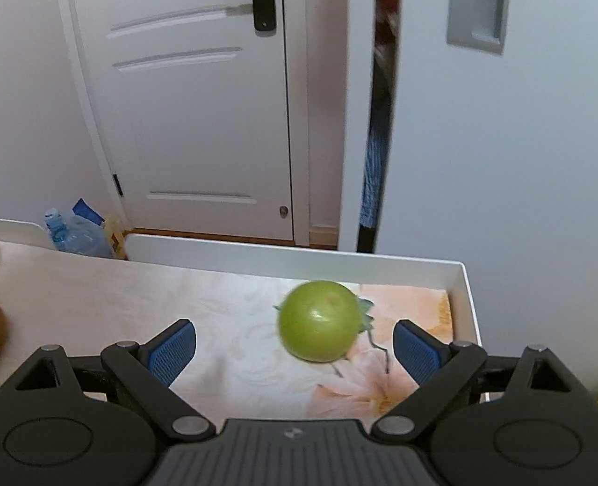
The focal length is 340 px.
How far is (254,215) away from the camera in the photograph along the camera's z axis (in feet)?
4.566

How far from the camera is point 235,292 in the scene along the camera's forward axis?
268mm

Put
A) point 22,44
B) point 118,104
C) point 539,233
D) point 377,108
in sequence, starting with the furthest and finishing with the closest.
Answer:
point 118,104, point 22,44, point 539,233, point 377,108

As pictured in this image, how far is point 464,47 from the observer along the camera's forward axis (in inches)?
7.97

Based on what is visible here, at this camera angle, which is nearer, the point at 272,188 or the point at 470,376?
the point at 470,376

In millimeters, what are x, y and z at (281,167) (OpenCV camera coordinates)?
(-62, -267, 1221)

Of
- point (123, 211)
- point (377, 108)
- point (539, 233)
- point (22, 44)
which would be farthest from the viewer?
point (123, 211)

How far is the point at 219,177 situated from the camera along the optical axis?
4.219 ft

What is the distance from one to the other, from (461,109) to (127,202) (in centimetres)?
150.9

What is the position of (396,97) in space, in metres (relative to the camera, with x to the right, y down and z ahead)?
(0.074, -0.109, 0.239)

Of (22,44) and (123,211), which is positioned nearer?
(22,44)

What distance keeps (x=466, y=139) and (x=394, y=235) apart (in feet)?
0.378

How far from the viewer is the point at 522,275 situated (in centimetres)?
33.6

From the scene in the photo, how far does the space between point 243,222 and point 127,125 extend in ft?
2.027

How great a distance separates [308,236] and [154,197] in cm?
67.8

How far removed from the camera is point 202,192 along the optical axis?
1345mm

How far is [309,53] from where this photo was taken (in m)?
0.929

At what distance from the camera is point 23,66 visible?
76.9 cm

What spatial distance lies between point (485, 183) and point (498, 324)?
8.99 inches

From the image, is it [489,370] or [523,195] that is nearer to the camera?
[489,370]

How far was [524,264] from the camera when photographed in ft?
1.066

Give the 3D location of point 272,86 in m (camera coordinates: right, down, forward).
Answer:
(-0.080, -0.492, 1.019)

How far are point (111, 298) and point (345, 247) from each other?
22.5 centimetres
